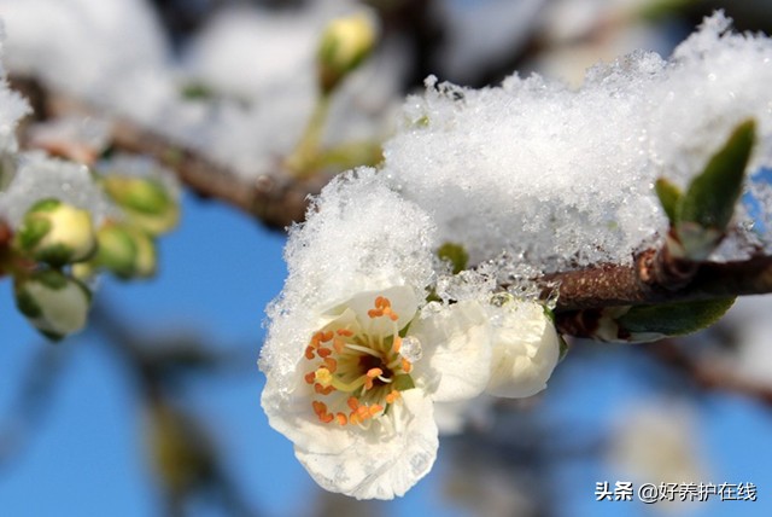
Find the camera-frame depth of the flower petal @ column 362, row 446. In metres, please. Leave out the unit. 0.134
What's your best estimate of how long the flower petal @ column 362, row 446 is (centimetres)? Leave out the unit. 1.6
